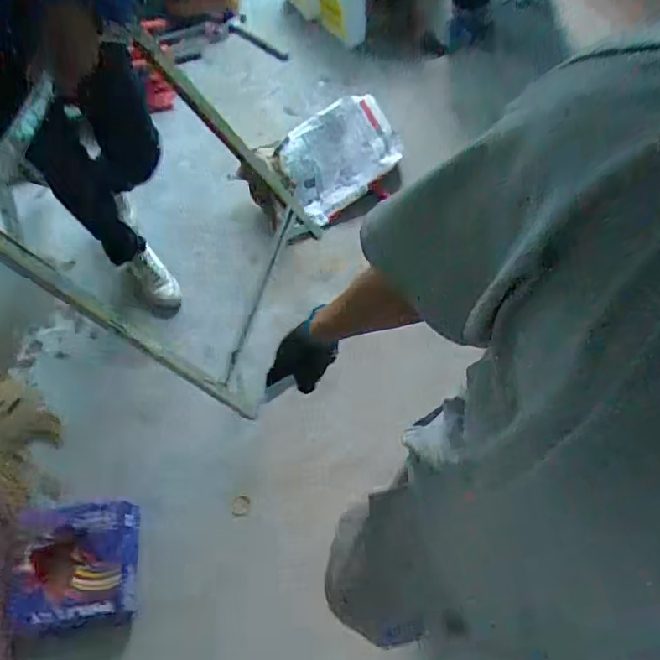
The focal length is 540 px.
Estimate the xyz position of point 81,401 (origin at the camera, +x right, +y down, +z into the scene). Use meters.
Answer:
(-0.701, 0.201, 1.532)

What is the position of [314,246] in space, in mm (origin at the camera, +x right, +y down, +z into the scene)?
(-41, -225, 1481)

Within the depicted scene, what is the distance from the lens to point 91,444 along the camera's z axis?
1554 mm

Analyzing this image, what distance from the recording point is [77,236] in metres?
1.475

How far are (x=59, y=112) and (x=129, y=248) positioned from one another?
1.462 ft

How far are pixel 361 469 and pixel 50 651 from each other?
31.22 inches

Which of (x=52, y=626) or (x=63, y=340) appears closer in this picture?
(x=52, y=626)

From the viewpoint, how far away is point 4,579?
1.198 m

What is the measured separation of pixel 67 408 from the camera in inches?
58.68

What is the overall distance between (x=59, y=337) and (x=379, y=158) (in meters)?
1.064

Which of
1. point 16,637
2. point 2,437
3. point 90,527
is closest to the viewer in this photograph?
point 16,637

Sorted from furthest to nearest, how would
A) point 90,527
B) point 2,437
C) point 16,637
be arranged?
1. point 2,437
2. point 90,527
3. point 16,637

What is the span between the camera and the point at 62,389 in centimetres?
149.6

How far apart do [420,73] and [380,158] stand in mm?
306

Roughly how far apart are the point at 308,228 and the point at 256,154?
247 mm

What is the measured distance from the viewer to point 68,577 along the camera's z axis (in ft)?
4.061

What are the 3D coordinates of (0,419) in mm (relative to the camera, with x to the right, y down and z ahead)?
(-891, 243, 1464)

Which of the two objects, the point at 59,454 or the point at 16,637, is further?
the point at 59,454

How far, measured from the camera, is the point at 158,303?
1603 millimetres

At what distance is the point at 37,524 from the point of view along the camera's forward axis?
1.241 metres

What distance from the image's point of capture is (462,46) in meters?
1.605

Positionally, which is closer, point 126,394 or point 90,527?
point 90,527

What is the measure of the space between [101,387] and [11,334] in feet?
0.948
